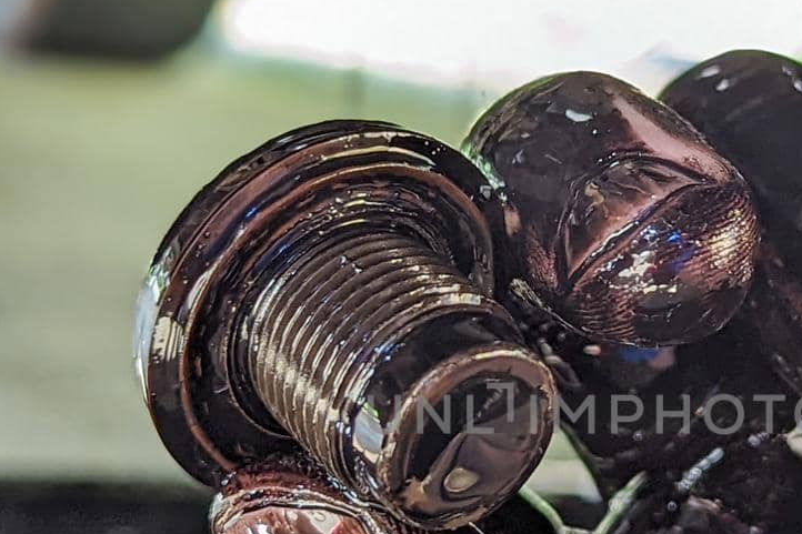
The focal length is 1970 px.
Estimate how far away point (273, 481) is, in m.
0.137
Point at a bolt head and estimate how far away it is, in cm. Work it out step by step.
Pixel: (246, 252)
Opposite edges: (150, 415), (402, 128)
Apparent size = √((402 − 150)² + (415 − 128)²) = 382 px
Real size ≈ 2.6 cm
Depth = focal length × real size ÷ apparent size = 1970 × 2.6 ÷ 382 = 13.4 cm
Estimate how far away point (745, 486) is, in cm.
16.9
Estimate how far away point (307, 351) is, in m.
0.128
